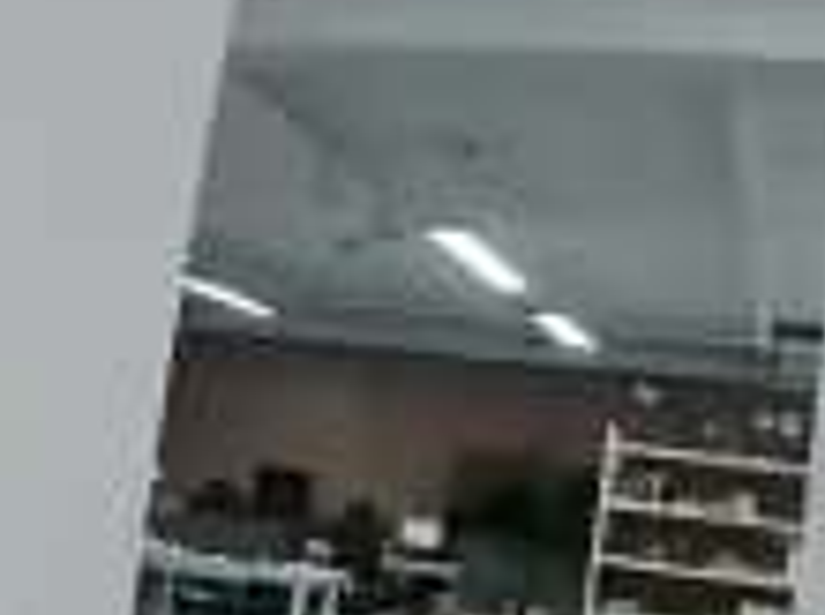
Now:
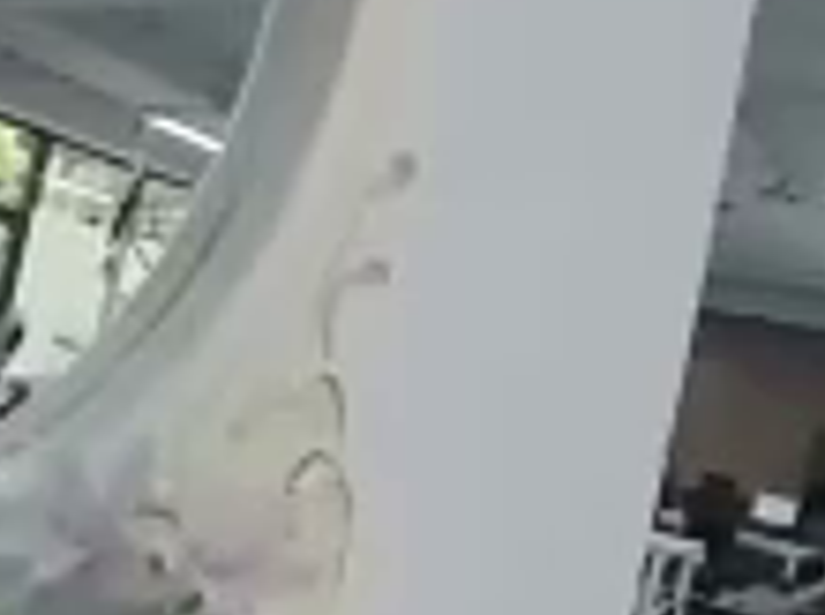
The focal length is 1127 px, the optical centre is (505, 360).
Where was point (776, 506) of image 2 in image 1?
[421, 528]
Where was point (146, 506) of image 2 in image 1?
out of view
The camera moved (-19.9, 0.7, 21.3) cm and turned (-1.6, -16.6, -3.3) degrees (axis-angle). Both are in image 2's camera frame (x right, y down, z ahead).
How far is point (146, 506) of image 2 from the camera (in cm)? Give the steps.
Same point in image 1: out of view, so can't triangulate
Estimated depth: about 38.8 cm
